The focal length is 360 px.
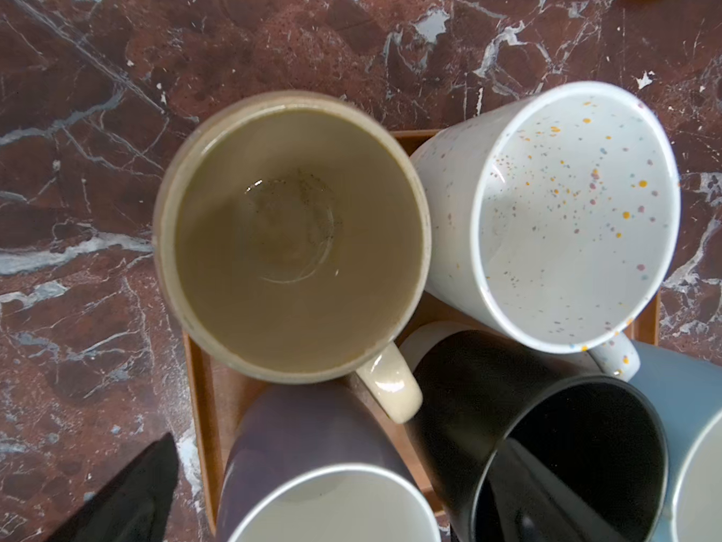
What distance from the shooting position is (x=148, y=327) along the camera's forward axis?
0.186 meters

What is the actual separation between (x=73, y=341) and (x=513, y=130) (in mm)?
219

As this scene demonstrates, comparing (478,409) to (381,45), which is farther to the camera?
(381,45)

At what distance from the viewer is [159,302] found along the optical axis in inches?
7.31

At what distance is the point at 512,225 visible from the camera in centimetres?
21.9

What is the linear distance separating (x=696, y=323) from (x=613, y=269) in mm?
211

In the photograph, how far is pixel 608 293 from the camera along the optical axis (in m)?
0.158

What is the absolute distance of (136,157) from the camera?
0.564ft

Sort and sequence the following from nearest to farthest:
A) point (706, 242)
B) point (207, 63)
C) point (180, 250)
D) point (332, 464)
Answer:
point (180, 250) < point (332, 464) < point (207, 63) < point (706, 242)

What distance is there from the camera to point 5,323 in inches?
6.55

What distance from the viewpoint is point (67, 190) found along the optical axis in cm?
16.5

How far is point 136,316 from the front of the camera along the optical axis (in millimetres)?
184

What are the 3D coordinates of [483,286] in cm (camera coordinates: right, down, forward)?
(4.0, 0.4, 12.5)

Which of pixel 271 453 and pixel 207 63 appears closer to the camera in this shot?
pixel 271 453

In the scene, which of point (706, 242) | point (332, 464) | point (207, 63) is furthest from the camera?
point (706, 242)

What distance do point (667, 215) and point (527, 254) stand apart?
0.065 m

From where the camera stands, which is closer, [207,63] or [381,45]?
[207,63]

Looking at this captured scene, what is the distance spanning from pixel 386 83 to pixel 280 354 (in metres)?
0.154

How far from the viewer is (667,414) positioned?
0.165 meters

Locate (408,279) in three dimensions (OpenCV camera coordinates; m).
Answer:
(0.016, 0.002, 0.130)

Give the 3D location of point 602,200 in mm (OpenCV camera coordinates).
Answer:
(106, -30, 169)

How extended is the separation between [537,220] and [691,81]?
177mm

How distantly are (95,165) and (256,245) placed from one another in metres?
0.086
